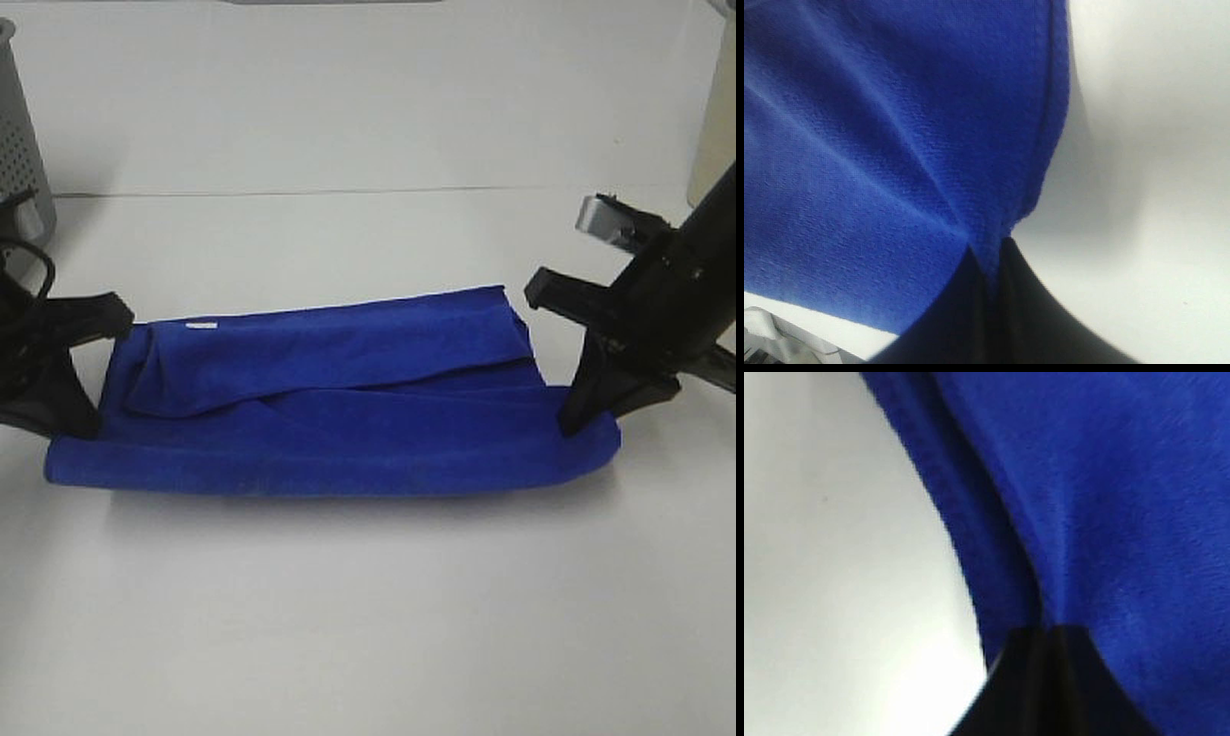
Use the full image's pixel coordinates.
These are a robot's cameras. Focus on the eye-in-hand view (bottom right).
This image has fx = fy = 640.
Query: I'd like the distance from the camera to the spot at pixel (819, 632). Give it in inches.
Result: 6.9
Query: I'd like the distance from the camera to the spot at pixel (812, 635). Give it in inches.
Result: 6.9
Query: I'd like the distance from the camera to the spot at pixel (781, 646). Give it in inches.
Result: 6.9
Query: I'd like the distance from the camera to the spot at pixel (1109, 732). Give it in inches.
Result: 3.3
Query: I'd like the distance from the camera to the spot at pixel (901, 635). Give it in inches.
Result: 7.2
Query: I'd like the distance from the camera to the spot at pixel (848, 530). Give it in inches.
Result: 6.7
